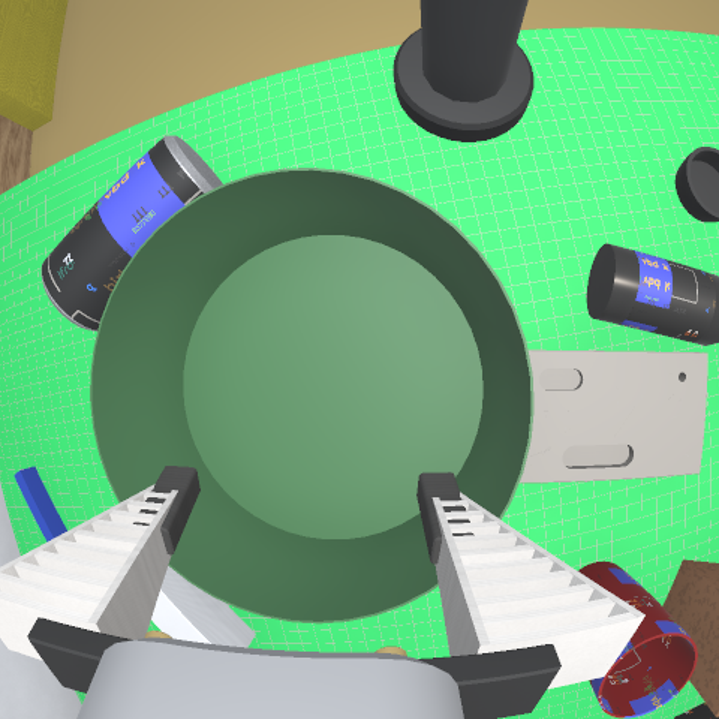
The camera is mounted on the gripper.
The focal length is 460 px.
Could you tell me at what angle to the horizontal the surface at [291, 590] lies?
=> 85 degrees
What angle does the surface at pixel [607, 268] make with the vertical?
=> 0 degrees
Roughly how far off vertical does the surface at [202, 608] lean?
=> 0 degrees
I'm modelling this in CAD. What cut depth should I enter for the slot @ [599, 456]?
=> 0.6 cm
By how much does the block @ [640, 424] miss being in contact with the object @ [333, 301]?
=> 1.4 cm
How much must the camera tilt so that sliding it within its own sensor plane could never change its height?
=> 8 degrees
